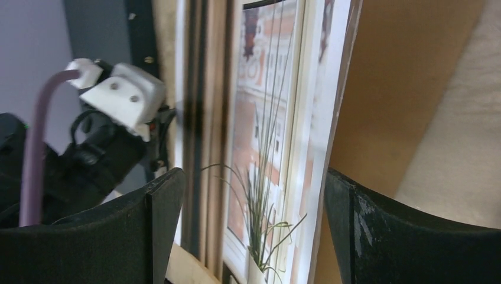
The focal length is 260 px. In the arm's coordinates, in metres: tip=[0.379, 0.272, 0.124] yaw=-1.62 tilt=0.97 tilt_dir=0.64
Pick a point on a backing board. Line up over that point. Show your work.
Backing board: pixel (384, 100)
Going straight down, the gripper lands at: (335, 145)
Error right in the image ≈ 0.036 m
Error up in the image ≈ 0.040 m
Image right, in the arm's axes = (cos(yaw), sin(yaw)) = (cos(-1.62), sin(-1.62)) = (-0.049, -0.999)
Image up, in the arm's axes = (-sin(yaw), cos(yaw)) = (0.999, -0.049)
Move = error right × image right + error up × image up = 0.036 × (-0.049, -0.999) + 0.040 × (0.999, -0.049) = (0.038, -0.038) m
Goal = tip + move = (0.379, 0.272) + (0.038, -0.038) = (0.417, 0.234) m
Distance to move = √(0.038² + (-0.038)²) = 0.054 m
Already lined up (within 0.02 m)? 0.054 ≥ 0.02, so no
